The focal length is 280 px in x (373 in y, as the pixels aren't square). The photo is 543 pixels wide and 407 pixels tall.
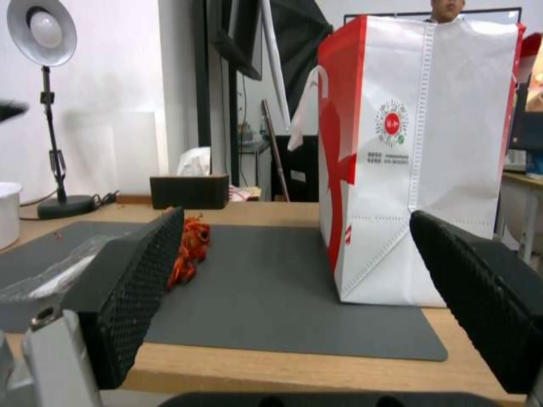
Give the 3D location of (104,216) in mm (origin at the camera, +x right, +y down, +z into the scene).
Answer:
(-490, 28, 799)

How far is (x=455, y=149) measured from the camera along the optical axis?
1.145 ft

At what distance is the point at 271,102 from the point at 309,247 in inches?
98.36

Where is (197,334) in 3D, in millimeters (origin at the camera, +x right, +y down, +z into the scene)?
(-93, 122, 343)

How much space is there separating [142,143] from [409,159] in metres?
0.82

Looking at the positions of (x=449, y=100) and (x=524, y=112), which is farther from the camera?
(x=524, y=112)

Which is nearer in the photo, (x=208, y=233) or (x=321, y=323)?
(x=321, y=323)

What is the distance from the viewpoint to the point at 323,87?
0.43 m

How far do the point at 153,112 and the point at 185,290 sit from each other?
598 mm

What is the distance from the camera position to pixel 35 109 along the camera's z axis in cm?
97.1

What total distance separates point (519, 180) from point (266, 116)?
2.08m

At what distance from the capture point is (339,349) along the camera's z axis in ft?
1.03

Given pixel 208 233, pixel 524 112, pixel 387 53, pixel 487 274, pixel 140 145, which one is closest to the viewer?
pixel 487 274

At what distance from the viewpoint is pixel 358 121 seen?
1.144 ft

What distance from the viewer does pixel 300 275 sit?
47.4cm

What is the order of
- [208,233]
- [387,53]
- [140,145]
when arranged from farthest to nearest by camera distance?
[140,145] > [208,233] > [387,53]

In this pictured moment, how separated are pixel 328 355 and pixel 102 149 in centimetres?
98.6

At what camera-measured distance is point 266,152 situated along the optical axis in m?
2.56

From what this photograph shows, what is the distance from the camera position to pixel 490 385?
267 mm

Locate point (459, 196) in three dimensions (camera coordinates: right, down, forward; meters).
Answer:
(0.245, -0.007, 0.358)

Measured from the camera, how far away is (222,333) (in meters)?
0.34

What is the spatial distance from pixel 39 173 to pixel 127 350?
4.118 feet

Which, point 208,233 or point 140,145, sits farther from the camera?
point 140,145
